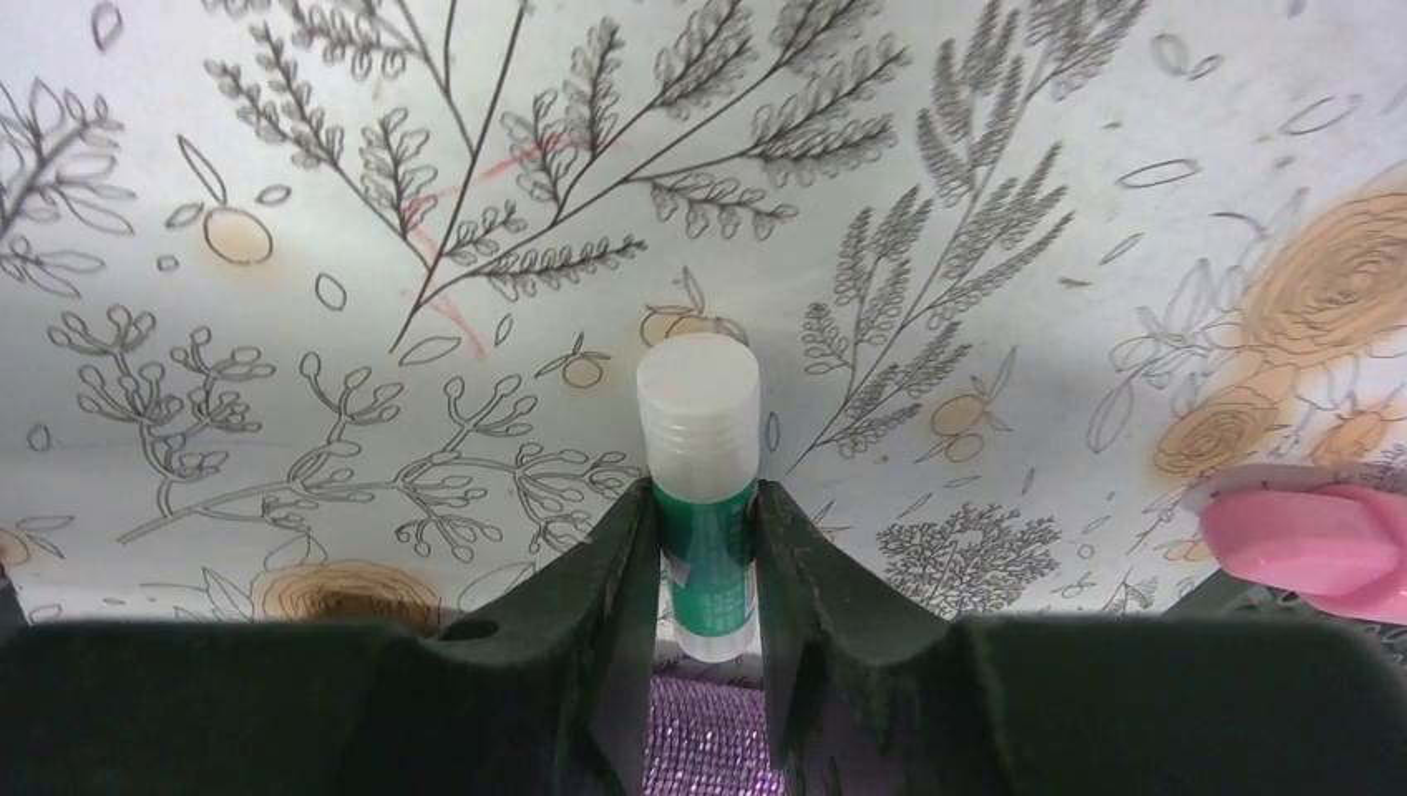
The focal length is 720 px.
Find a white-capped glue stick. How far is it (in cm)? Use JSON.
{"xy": [696, 373], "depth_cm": 11.5}
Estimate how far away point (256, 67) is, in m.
0.088
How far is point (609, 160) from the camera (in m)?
0.102
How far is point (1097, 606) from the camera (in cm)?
21.2
